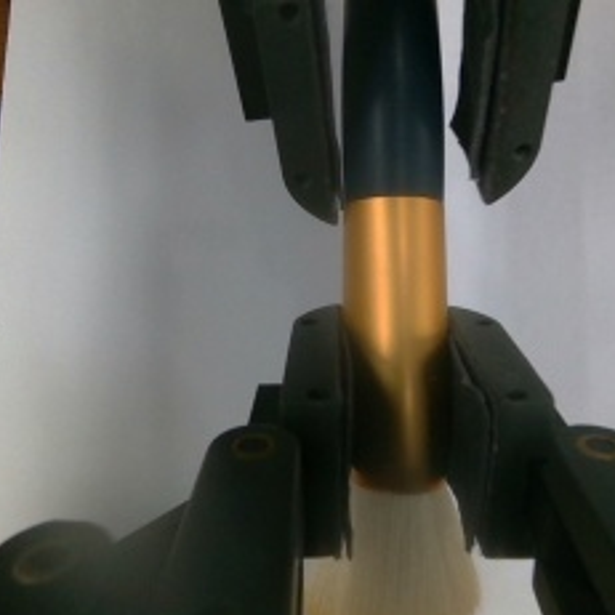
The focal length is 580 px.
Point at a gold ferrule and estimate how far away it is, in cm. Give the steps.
Position in the image: (392, 312)
Endpoints: (395, 198), (395, 491)
Size in the image = 491 − 198 = 293 px
True size ≈ 4.1 cm
Distance from the camera = focal length × true size / size in the image = 580 × 4.1 / 293 = 8.1 cm
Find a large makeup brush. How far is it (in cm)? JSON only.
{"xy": [398, 592], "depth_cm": 7.6}
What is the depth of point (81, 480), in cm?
17.0
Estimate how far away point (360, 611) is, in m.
0.078
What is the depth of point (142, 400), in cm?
17.0
